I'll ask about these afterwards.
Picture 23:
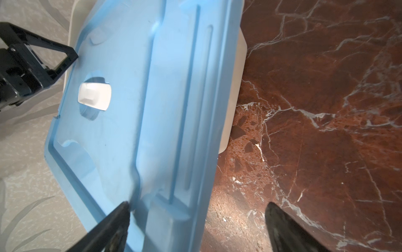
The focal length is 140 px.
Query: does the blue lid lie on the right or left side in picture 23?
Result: Left.
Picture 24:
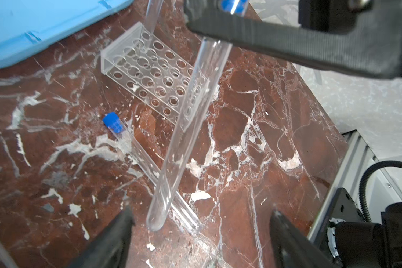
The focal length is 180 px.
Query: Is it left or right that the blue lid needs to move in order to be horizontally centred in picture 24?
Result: Right.
